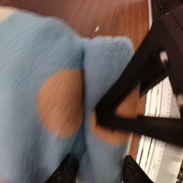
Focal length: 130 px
[request] Could you tell me how far to the left or right the spotted towel at x=29, y=95 is from the fingers?
[reply] 4.5 cm to the left
[request] What's the along-axis gap between the gripper tips and the spotted towel at x=29, y=95?
[reply] About 0.6 cm
[request] What's the image-vertical offset of the spotted towel at x=29, y=95 from the gripper's line in the wrist camera?
[reply] 5.5 cm up
